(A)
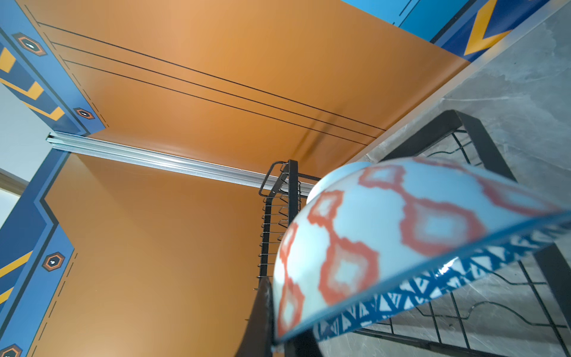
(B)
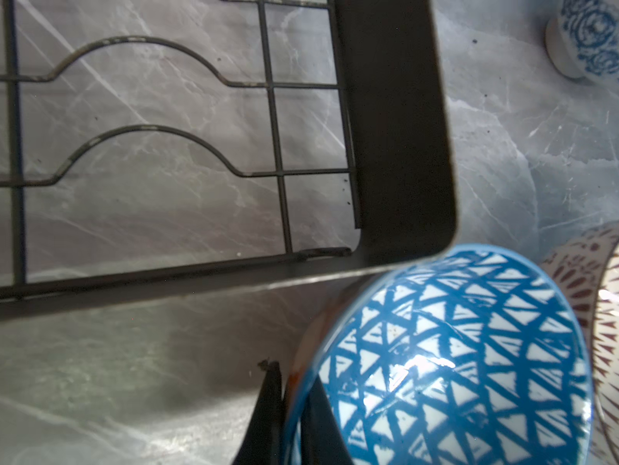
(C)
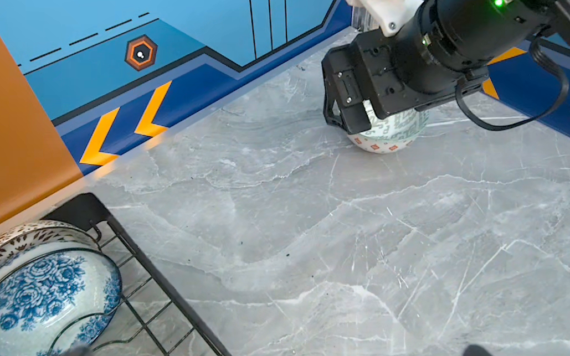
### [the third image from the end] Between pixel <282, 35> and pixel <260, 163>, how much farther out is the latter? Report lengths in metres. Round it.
0.40

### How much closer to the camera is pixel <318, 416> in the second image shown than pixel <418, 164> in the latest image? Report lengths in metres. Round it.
0.44

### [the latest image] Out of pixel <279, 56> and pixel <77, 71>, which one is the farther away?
pixel <279, 56>

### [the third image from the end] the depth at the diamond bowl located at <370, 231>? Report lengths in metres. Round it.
0.05

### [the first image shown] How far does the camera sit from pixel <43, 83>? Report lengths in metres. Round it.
0.48

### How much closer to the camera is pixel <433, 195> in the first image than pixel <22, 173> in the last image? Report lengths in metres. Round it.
0.42

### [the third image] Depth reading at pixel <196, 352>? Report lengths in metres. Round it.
0.37

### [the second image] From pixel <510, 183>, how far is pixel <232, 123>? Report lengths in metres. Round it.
0.18

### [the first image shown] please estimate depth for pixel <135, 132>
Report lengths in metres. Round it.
0.63

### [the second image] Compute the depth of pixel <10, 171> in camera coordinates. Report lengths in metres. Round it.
0.10

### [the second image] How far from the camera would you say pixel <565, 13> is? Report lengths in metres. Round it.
0.18

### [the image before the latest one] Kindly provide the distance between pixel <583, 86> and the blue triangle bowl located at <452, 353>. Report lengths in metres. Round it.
0.23

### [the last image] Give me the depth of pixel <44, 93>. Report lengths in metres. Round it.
0.44

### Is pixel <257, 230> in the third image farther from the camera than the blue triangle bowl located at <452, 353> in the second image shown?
yes

